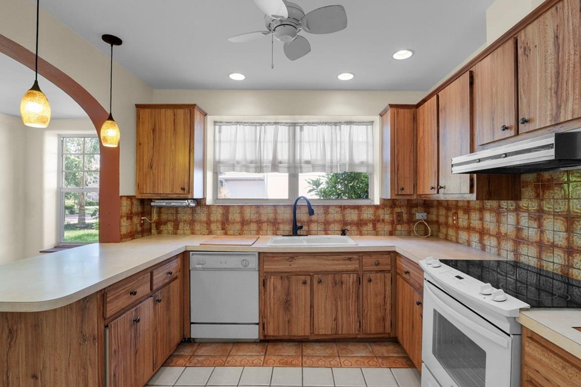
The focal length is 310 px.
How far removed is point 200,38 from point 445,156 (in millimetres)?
2072

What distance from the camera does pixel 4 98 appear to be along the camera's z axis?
11.9 feet

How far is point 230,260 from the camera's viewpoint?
2816mm

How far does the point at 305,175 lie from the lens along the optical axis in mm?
3716

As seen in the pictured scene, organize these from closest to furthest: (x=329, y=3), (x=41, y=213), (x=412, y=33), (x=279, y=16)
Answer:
(x=279, y=16)
(x=329, y=3)
(x=412, y=33)
(x=41, y=213)

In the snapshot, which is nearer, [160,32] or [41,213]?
[160,32]

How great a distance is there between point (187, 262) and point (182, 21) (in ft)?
6.28

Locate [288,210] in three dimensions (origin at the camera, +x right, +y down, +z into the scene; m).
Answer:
(-0.02, 0.18, 3.52)

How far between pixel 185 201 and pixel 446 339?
256cm

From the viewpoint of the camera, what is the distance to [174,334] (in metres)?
2.63

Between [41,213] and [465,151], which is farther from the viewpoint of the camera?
[41,213]

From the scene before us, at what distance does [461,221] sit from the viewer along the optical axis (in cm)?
283

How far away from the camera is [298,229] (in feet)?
11.1

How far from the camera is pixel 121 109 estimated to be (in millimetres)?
2947

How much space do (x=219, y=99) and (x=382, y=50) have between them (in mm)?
1823

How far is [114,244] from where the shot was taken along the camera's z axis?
2.87 meters

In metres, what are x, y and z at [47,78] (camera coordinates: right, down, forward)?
(-1.75, -0.82, 2.27)

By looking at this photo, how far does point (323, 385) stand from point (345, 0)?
2.56 meters

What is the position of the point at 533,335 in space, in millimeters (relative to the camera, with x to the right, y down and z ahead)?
(902, 525, 1155)

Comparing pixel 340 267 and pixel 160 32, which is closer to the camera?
pixel 160 32

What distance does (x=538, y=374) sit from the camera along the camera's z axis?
1.12 metres

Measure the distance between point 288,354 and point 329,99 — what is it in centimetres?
259

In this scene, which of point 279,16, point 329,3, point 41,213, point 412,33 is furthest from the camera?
point 41,213
